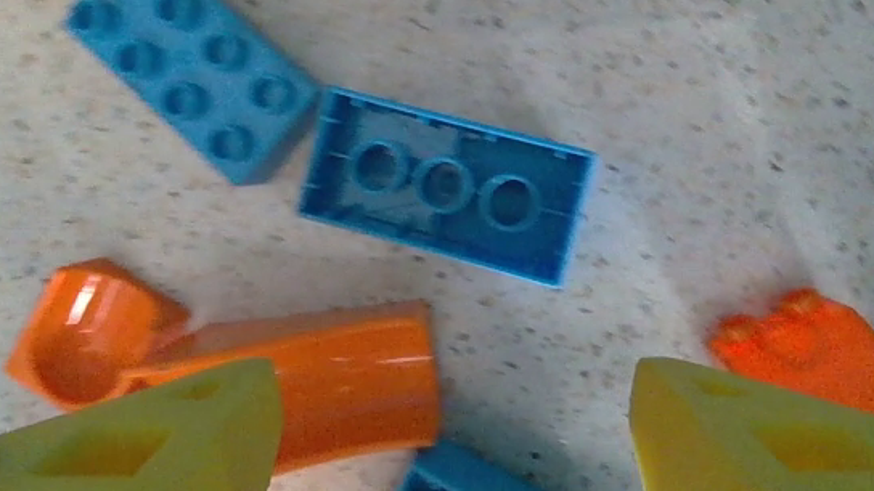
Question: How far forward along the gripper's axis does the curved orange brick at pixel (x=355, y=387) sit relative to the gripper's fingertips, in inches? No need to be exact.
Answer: approx. 2 in

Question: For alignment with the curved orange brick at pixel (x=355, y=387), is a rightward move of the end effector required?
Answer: no

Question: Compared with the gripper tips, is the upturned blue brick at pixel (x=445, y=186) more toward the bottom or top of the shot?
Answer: top

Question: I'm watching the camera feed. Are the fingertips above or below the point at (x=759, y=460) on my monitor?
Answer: above

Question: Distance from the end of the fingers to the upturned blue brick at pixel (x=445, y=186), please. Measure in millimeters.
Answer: approx. 61 mm

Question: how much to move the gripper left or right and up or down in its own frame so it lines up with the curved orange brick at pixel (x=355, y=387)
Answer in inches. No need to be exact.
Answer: 1 in to the left, 2 in down

